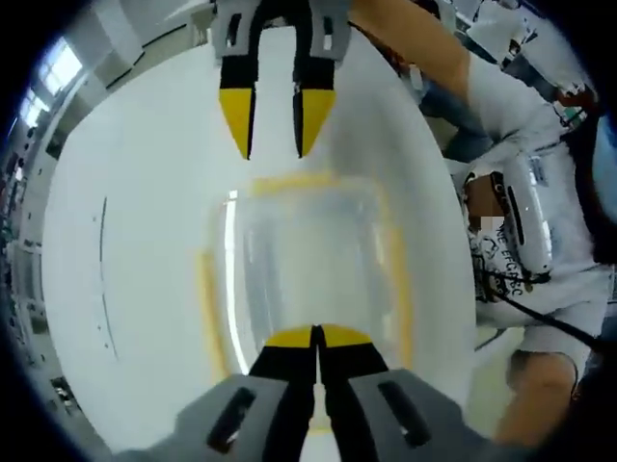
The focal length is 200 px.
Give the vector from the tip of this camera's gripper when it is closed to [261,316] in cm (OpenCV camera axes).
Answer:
(-5.1, 3.9, 7.1)

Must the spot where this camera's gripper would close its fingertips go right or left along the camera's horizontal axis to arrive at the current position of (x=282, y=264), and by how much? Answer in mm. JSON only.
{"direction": "left", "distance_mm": 28}

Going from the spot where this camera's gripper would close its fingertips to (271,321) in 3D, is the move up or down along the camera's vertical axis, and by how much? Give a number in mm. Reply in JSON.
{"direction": "down", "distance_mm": 45}

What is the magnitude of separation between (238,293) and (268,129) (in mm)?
205

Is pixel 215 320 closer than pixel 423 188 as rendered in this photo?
Yes

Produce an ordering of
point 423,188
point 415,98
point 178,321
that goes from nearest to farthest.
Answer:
point 178,321
point 423,188
point 415,98

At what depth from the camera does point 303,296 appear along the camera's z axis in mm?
200

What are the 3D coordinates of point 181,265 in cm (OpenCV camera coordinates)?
(-15.5, 4.1, 20.3)

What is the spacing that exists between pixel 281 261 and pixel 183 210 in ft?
0.46

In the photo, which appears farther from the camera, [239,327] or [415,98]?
[415,98]

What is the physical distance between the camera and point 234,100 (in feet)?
0.31

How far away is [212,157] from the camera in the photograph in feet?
0.76

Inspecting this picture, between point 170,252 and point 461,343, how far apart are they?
39.8 centimetres

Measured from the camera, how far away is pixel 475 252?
9.06 inches

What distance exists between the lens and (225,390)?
0.152ft

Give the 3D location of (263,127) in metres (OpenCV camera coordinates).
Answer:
(-0.066, -0.137, 0.241)

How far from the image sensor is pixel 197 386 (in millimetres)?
170

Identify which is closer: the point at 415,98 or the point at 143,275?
the point at 143,275

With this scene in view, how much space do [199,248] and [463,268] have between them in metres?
0.33

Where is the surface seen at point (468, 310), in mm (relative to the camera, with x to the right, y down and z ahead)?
(208, 108, 198)

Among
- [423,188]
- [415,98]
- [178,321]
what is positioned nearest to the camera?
[178,321]

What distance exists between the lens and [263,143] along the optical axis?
235 millimetres

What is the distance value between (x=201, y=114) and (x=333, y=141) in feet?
0.70

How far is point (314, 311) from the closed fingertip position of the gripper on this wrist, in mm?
80

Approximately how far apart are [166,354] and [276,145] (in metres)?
0.31

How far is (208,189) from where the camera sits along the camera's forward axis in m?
0.22

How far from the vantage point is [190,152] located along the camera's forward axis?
23.3 cm
